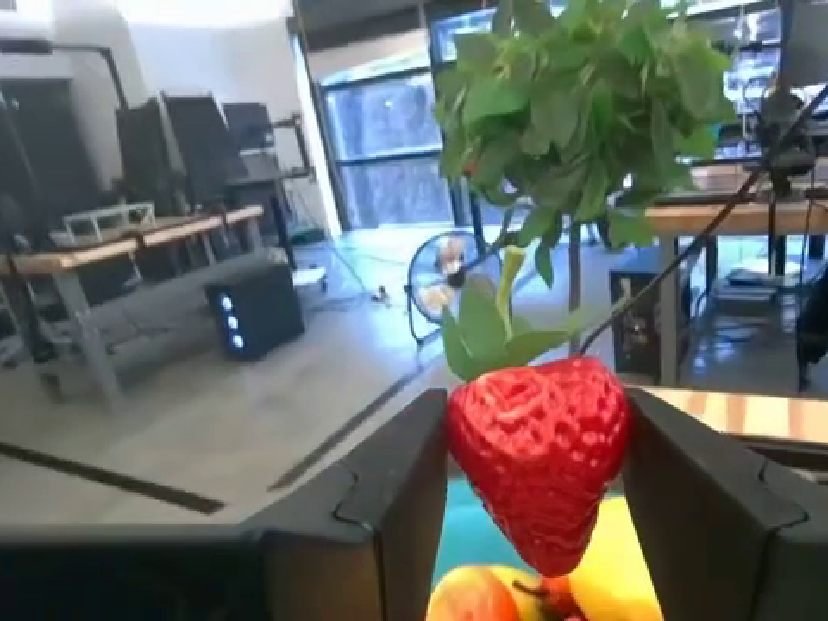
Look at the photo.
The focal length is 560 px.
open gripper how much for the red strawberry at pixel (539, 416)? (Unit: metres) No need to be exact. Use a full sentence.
To grasp the red strawberry at pixel (539, 416), the gripper must open about 0.03 m.
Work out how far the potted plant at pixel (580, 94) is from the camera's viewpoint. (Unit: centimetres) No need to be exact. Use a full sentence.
From the lens, the potted plant at pixel (580, 94) is about 32 cm away.
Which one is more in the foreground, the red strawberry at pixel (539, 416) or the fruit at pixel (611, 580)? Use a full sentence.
Of the red strawberry at pixel (539, 416) and the fruit at pixel (611, 580), the shallower in depth is the red strawberry.
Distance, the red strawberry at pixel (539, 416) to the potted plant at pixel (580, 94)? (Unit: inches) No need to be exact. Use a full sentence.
As the crow flies, the red strawberry at pixel (539, 416) to the potted plant at pixel (580, 94) is 11 in.
